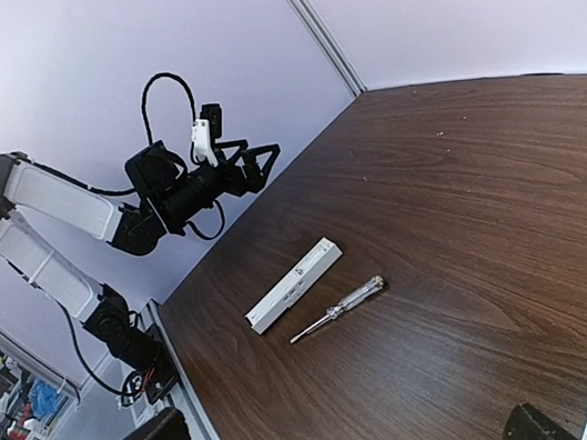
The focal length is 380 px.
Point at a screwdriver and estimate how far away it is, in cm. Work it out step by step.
Location: (376, 282)
Endpoints: (291, 343), (383, 278)
Apparent size = sqrt((383 - 291)^2 + (343 - 278)^2) = 113 px
Actual size ≈ 13.2 cm
Distance from the camera = focal length * actual size / apparent size = 380 * 13.2 / 113 = 44.4 cm
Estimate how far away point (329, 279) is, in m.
0.47
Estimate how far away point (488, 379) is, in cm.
27.4
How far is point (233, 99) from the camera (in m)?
0.77
